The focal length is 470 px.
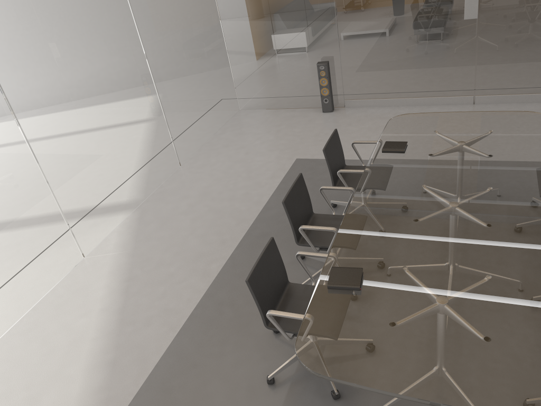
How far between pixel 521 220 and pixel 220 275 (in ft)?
7.70

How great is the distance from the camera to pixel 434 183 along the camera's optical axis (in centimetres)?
334

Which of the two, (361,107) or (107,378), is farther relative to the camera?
(361,107)

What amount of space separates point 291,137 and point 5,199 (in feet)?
11.6

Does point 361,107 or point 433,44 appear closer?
point 433,44

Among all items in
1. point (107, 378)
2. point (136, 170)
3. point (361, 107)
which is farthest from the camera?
point (361, 107)

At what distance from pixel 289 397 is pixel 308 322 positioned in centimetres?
76

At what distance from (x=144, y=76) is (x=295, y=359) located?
371cm

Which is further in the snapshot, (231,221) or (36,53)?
(231,221)

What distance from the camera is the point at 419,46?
5.95 m

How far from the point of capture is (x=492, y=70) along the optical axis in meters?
5.79

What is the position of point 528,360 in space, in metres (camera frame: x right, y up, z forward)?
(1.12, -0.68, 2.03)

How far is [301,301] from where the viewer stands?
3.00 metres

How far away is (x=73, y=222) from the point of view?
14.8 feet

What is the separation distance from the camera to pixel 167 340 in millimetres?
3511

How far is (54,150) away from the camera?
425 cm

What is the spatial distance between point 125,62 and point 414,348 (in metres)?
4.22

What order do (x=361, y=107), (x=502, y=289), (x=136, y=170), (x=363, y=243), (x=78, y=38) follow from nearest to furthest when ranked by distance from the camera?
(x=502, y=289) → (x=363, y=243) → (x=78, y=38) → (x=136, y=170) → (x=361, y=107)

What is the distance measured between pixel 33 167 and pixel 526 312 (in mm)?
3841

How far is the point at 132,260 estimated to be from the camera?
4463 mm

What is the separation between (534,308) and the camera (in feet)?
7.41

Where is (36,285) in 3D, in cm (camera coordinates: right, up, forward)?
(-208, -73, 415)

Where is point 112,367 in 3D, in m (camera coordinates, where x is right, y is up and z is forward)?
(-1.14, -1.19, 3.38)
